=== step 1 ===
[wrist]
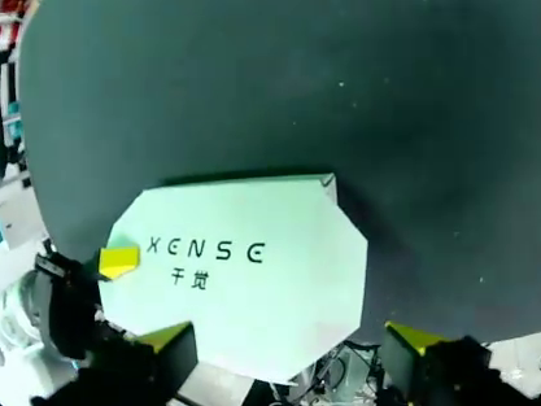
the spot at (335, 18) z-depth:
18.2 centimeters
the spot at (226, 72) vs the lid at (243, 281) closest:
The lid at (243, 281)
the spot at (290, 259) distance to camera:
18.4 centimeters
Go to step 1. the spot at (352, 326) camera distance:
15.5 centimeters
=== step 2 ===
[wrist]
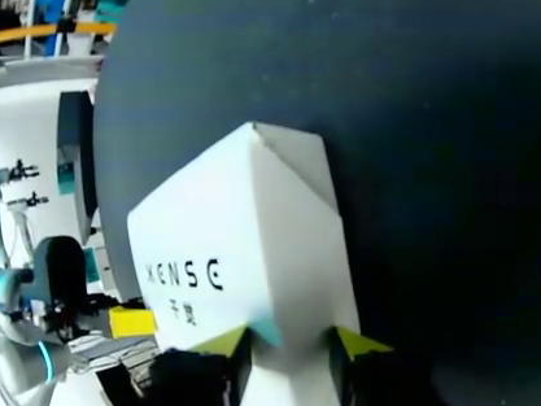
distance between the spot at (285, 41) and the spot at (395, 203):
10.4 centimeters
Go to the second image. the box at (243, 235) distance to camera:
10.2 centimeters
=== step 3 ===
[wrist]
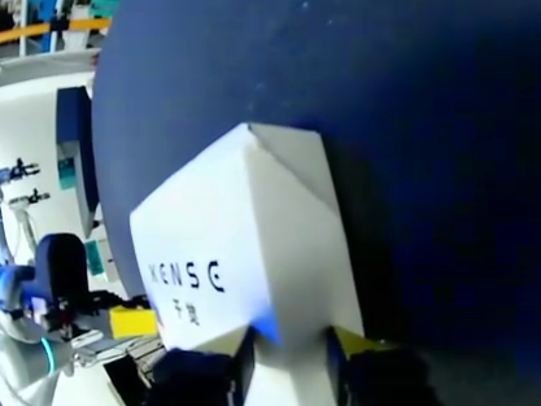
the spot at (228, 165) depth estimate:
10.0 centimeters
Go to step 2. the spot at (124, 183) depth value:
40.5 centimeters
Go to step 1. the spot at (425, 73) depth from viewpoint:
17.1 centimeters
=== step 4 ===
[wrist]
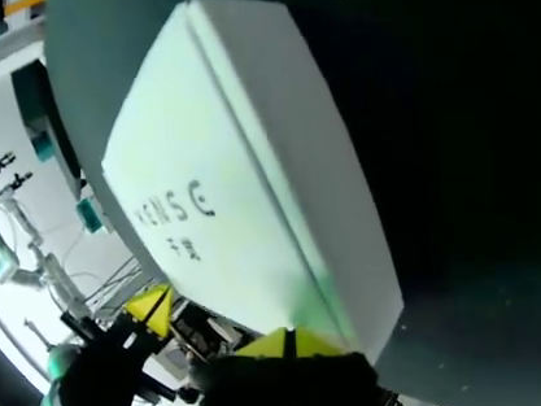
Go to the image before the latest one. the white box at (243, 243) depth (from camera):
10.0 centimeters
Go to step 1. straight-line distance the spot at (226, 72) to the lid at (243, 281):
18.7 centimeters
